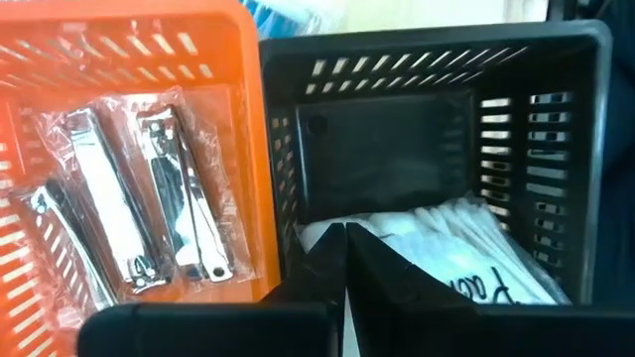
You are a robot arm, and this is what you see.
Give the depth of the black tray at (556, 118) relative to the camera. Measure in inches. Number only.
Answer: 4.8
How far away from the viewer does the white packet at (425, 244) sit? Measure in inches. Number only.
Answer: 5.0
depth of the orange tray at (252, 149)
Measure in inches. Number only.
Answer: 3.5
